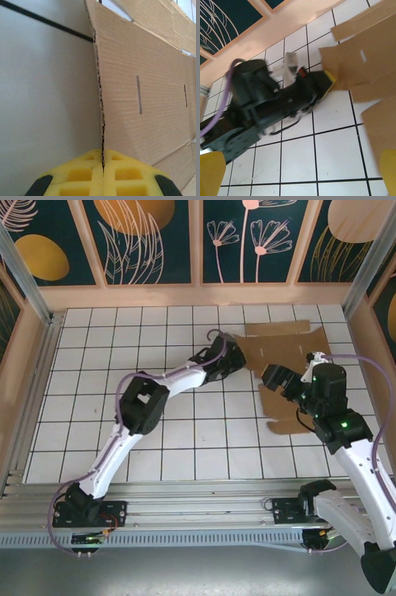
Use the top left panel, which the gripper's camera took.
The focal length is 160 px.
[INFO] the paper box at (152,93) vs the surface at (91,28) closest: the surface at (91,28)
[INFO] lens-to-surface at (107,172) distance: 6.6cm
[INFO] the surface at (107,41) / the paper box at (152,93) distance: 8.1cm
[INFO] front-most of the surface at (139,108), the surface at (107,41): the surface at (107,41)
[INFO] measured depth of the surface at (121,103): 14.1cm
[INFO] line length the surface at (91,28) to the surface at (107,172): 10.3cm
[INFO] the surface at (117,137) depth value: 13.3cm
